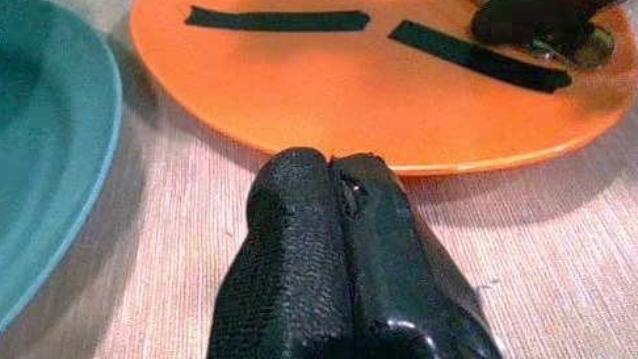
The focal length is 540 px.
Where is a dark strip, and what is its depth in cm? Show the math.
Pixel: (471, 55)
Edges: (394, 31), (566, 86)
Apparent size = √((566 - 394)² + (86 - 31)²) = 181 px
True size ≈ 7.7 cm
Distance = focal length × true size / apparent size = 540 × 7.7 / 181 = 23.0 cm
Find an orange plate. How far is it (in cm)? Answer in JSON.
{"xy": [340, 94], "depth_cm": 22.3}
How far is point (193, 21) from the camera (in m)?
0.26
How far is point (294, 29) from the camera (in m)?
0.26
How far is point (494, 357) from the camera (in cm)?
6.2
